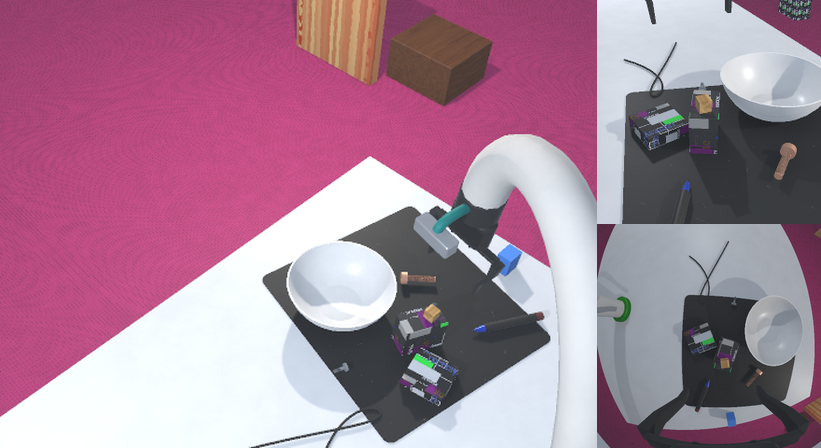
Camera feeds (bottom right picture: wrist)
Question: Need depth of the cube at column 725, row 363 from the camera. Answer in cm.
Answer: Around 25.1 centimetres.

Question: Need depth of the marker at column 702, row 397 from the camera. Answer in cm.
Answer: Around 33.2 centimetres.

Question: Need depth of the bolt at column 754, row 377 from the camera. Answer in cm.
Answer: Around 32.2 centimetres.

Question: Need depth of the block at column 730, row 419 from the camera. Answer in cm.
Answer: Around 31.1 centimetres.

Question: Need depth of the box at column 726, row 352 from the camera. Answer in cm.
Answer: Around 26.8 centimetres.

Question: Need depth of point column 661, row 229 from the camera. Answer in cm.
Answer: Around 31.2 centimetres.

